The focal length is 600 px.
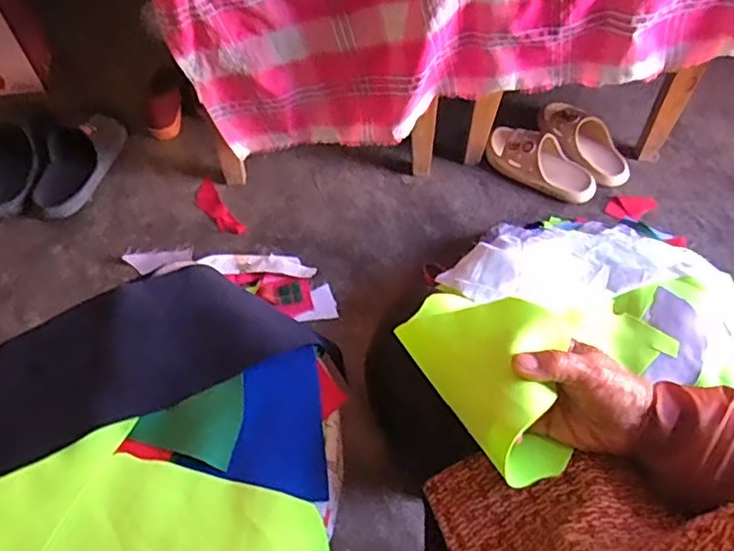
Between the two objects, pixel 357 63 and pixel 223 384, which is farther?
pixel 357 63

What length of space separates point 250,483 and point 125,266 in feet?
2.285

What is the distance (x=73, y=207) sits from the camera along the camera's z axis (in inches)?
42.65

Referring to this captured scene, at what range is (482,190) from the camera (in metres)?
1.113

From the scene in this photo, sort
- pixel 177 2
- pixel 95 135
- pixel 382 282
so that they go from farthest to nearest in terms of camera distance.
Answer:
pixel 95 135
pixel 382 282
pixel 177 2

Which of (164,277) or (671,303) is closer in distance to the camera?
(164,277)

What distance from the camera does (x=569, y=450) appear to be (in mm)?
418

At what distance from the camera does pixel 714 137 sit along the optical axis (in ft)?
3.726

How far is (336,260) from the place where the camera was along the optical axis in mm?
1029

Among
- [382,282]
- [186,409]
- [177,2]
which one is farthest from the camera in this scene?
[382,282]

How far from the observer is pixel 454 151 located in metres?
1.194

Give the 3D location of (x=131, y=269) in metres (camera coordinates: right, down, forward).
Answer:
(-0.392, -0.011, 1.026)

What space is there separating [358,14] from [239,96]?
0.231 m

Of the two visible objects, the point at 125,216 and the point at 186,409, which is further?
the point at 125,216

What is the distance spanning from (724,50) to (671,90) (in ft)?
0.915

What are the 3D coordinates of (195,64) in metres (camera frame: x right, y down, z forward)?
(-0.250, -0.309, 0.889)

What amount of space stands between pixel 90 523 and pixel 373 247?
68.5 centimetres

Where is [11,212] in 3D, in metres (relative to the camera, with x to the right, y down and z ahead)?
(-0.607, -0.108, 1.061)

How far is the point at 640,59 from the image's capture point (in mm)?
769

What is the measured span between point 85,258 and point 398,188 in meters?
0.547

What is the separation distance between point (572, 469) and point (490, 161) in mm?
826

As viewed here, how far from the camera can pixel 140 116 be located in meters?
1.159

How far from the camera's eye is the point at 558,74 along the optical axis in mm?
824
